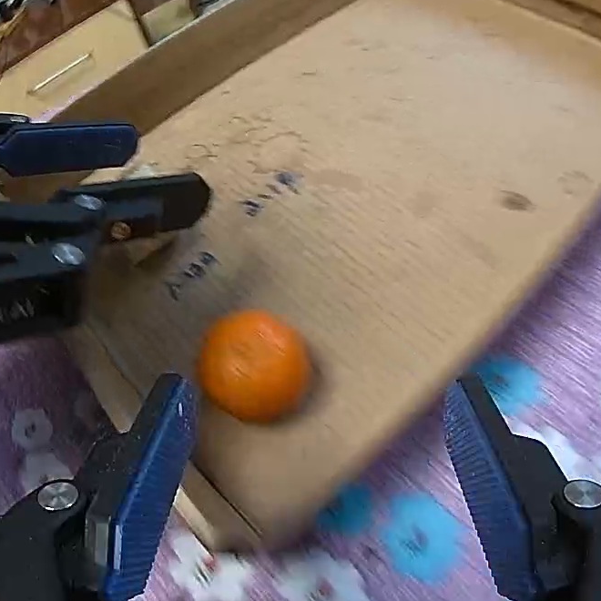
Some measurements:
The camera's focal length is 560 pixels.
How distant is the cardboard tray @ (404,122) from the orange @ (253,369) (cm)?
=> 14.1 cm.
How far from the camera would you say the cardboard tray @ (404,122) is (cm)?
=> 25.1 cm.
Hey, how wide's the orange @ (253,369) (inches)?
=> 1.4 in.
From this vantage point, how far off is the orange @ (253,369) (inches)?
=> 6.4 in.
